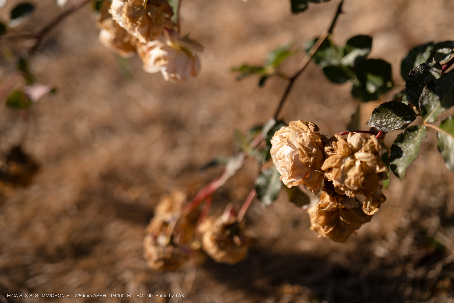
**Does a 0.16 meters opening suffice to grasp the rose cluster at (332, 175) across its width? (Y/N)**
Y

**What is the distance between the camera and the small green leaflet at (406, 149)? Use m. Reply in plain English.**
Looking through the camera, the small green leaflet at (406, 149) is about 0.216 meters away.

**I'd like the real length of the withered rose bloom at (356, 168), please. Use m. Reply in plain English.**
The overall length of the withered rose bloom at (356, 168) works out to 0.054 meters.

